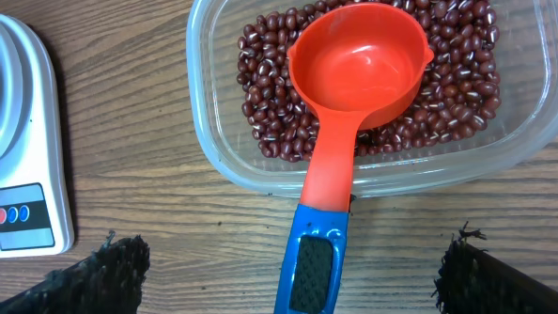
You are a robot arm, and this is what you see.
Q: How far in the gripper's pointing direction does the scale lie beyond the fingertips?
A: 0.138 m.
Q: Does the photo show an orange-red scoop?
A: Yes.
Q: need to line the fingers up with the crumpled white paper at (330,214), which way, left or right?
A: I can't answer that: there isn't a crumpled white paper in the photo.
